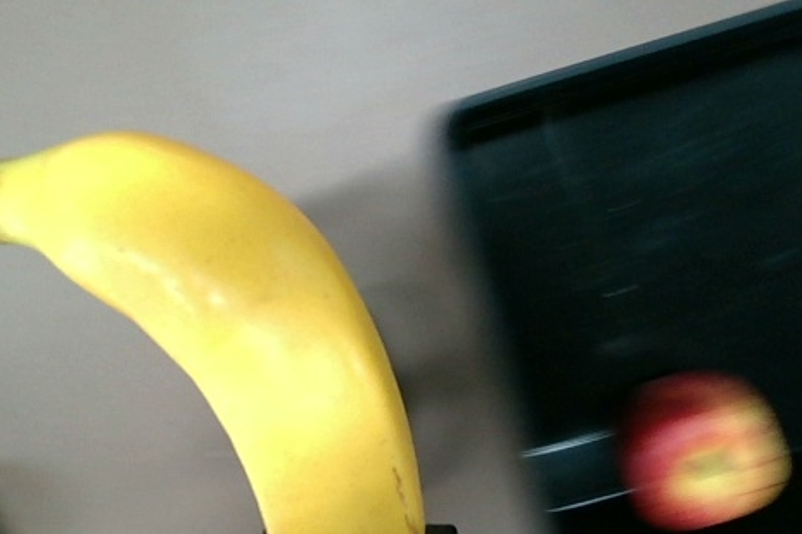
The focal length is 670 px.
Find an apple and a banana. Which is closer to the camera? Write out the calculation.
Apple: pixel (702, 441), depth ≈ 30.8 cm
Banana: pixel (177, 237), depth ≈ 12.1 cm
Depths: 12.1 < 30.8
Closer: banana
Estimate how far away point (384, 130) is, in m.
0.336
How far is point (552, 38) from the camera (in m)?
0.325
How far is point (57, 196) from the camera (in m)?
0.125
